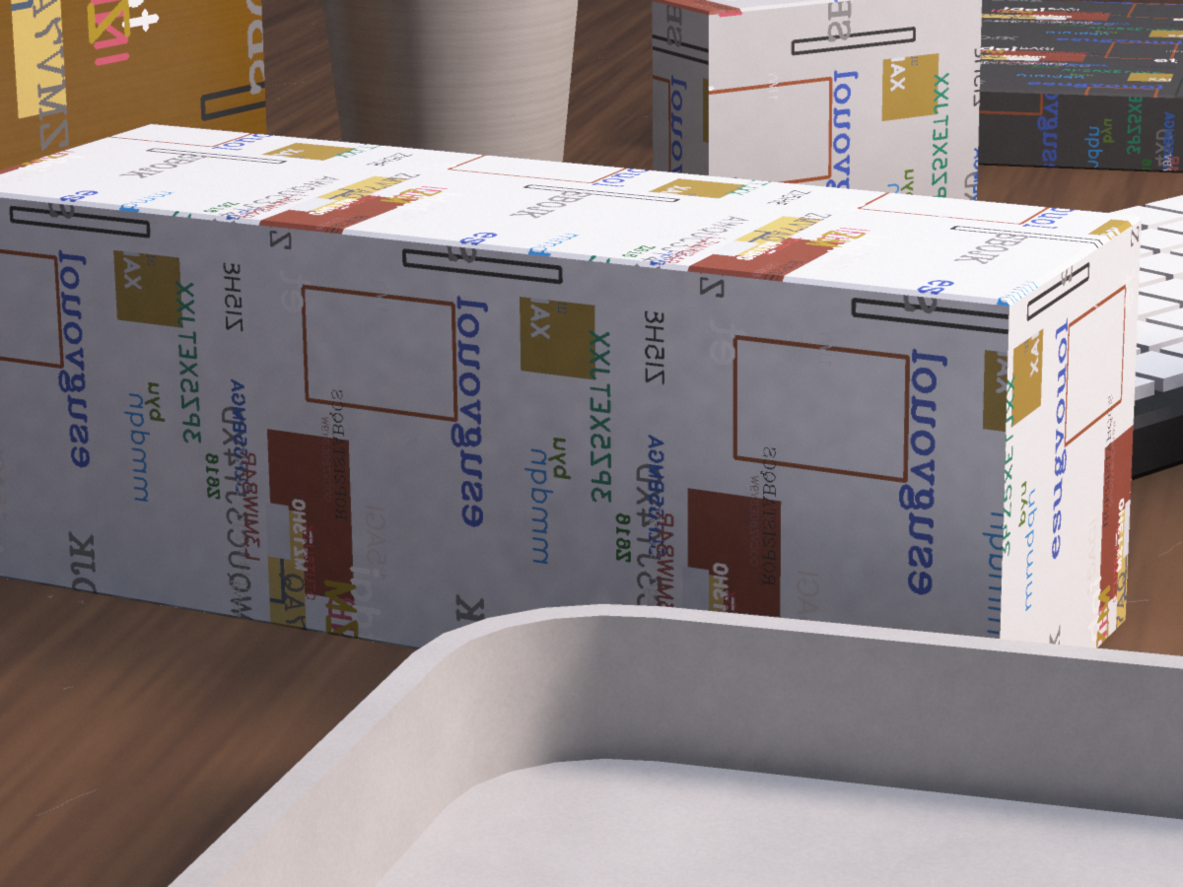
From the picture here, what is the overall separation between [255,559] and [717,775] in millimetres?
115

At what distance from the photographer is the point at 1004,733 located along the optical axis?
49.2 cm

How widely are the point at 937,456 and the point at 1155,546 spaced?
123 millimetres

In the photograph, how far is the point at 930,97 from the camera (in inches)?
33.53

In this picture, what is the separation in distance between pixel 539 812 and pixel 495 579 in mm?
74

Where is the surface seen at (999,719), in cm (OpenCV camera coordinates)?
(6.3, 4.3, 49.1)

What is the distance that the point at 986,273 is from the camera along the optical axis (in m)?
0.518

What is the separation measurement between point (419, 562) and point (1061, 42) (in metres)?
0.537

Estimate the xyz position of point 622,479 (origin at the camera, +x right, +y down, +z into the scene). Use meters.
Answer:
(0.005, 0.006, 0.541)

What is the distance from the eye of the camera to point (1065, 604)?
0.545 m

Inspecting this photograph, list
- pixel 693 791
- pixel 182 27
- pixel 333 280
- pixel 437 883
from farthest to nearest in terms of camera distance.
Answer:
pixel 182 27 > pixel 333 280 > pixel 693 791 > pixel 437 883

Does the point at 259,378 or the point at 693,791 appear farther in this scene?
the point at 259,378

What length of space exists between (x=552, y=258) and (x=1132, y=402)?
0.110 meters

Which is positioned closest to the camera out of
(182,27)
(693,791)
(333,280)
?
(693,791)

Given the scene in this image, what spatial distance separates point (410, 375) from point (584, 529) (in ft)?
0.135

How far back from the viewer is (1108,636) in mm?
571

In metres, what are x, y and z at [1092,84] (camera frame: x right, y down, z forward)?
(0.154, -0.110, 0.972)

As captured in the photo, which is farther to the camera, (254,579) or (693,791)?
(254,579)

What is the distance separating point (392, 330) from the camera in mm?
554

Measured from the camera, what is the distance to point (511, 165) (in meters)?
0.605

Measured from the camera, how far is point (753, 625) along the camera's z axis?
50.0cm

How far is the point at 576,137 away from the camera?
102.2 centimetres

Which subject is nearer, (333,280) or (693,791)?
(693,791)
